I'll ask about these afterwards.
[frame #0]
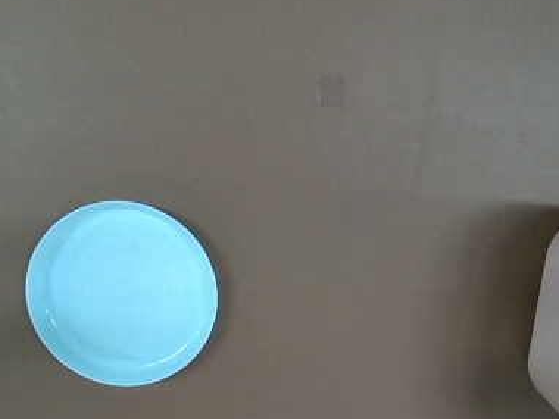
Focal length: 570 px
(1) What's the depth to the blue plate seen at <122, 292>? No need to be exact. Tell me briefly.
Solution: From the lens, the blue plate seen at <122, 292> is about 568 millimeters away.
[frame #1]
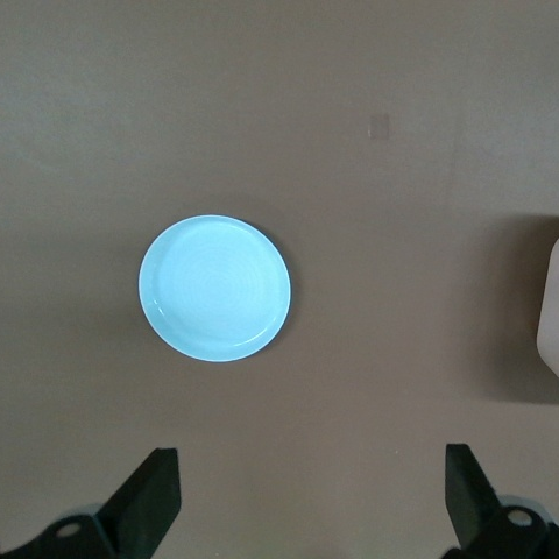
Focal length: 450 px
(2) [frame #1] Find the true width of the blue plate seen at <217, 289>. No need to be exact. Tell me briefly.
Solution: The blue plate seen at <217, 289> has a width of 187 millimeters.
